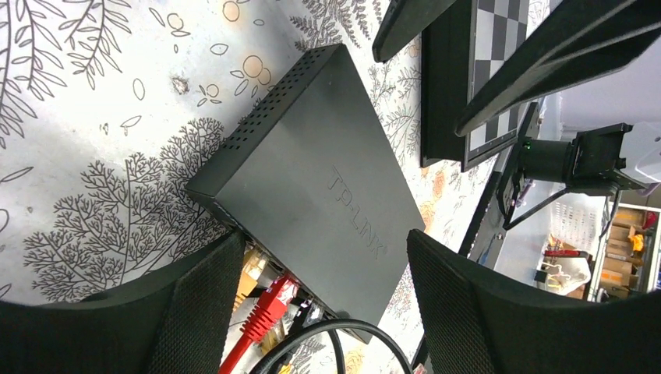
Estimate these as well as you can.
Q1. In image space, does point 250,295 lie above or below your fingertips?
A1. below

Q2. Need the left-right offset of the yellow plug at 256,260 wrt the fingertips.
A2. 32mm to the left

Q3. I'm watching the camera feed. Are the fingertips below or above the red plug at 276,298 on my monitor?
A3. above

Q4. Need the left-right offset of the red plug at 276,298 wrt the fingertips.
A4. 25mm to the left

